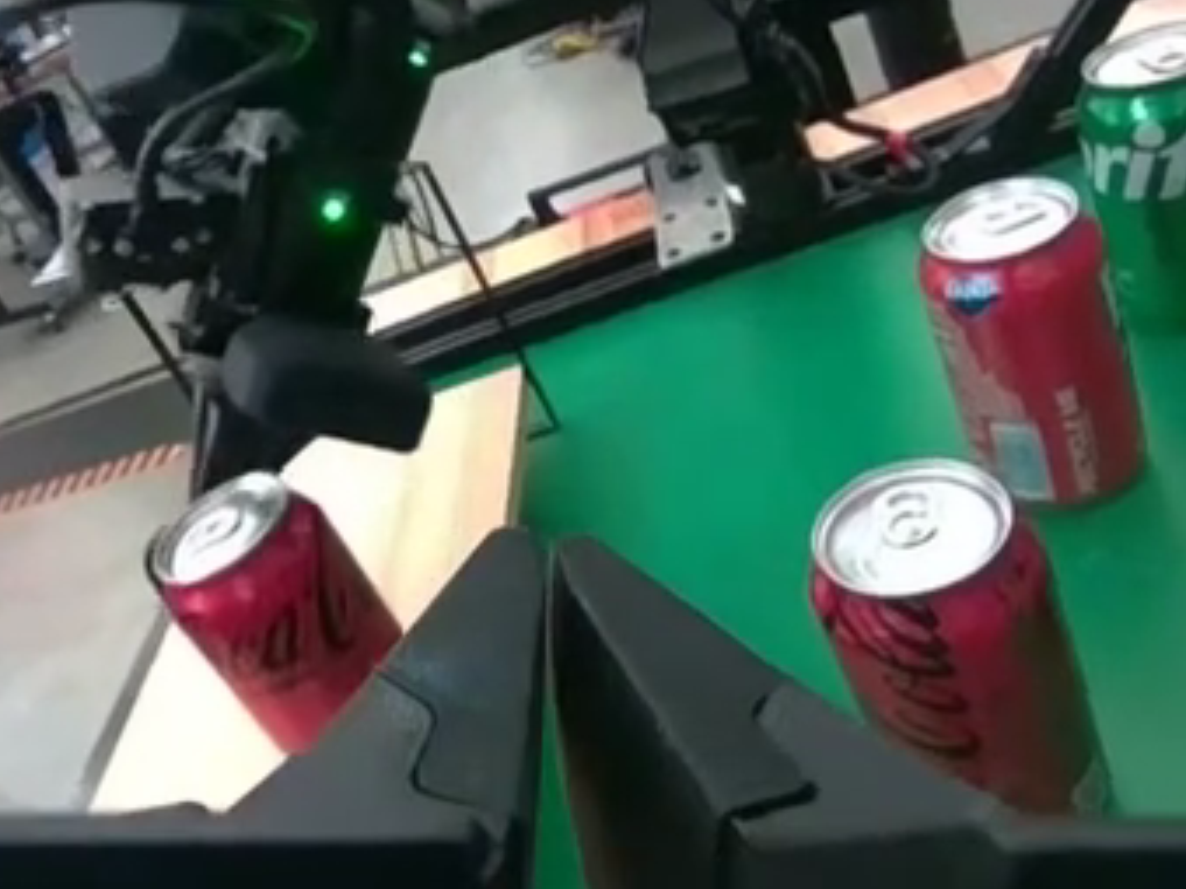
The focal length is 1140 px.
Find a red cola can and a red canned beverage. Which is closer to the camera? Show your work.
Red cola can: at (932, 568), depth ≈ 30.1 cm
Red canned beverage: at (278, 610), depth ≈ 39.8 cm
Compare the depths: 30.1 < 39.8
Closer to the camera: red cola can
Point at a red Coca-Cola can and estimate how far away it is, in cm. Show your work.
Location: (1033, 351)
Edge pixels: (994, 182), (1064, 503)
Size in the image = √((1064 − 994)² + (503 − 182)²) = 329 px
Actual size ≈ 13.0 cm
Distance from the camera = focal length × actual size ÷ size in the image = 1140 × 13.0 ÷ 329 = 45.0 cm
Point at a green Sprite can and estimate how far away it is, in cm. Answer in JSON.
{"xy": [1173, 141], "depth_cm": 45.5}
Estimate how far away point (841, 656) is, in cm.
33.1
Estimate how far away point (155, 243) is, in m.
0.371
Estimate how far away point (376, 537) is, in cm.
58.4
